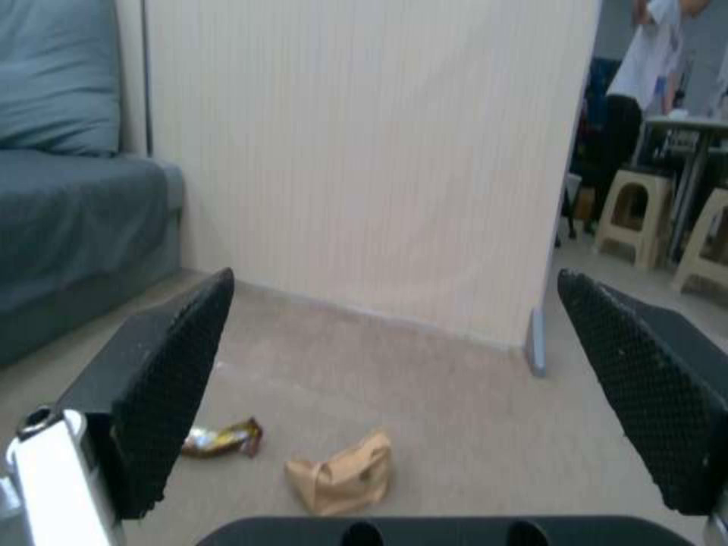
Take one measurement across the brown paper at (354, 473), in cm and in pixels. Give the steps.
True span ≈ 16.2 cm
Opposite edges: (298, 493), (391, 461)
Apparent span = √((391 − 298)² + (493 − 461)²) = 98 px
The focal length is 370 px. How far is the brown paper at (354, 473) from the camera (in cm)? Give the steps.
Depth = focal length × true span / apparent span = 370 × 16.2 / 98 = 61.2 cm
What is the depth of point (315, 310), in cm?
122.2
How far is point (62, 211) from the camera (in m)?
0.82
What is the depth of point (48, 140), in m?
1.03
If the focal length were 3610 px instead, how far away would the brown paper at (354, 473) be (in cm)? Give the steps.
Depth = focal length × true span / apparent span = 3610 × 16.2 / 98 = 596.8 cm
